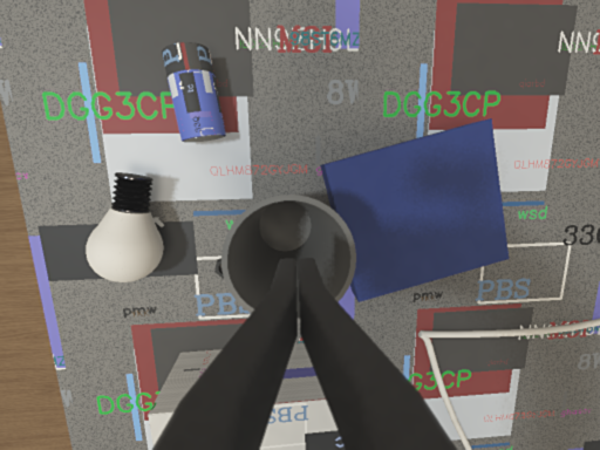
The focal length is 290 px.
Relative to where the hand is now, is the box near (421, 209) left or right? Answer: right
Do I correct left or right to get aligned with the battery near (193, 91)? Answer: left
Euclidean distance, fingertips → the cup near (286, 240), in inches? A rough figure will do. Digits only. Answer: 5
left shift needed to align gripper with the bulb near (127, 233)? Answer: yep
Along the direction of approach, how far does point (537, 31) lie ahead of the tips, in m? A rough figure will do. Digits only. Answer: 0.16
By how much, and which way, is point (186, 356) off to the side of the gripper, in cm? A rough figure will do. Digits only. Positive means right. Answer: -10
